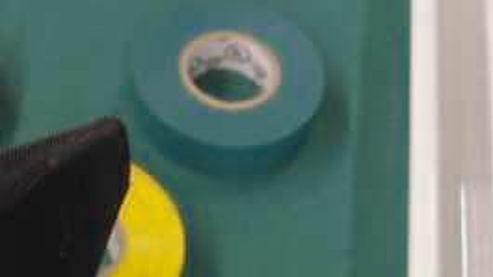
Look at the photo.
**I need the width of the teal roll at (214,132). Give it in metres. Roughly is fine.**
About 0.07 metres, judging by the image.

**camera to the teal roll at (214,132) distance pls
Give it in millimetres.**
418 millimetres, roughly.

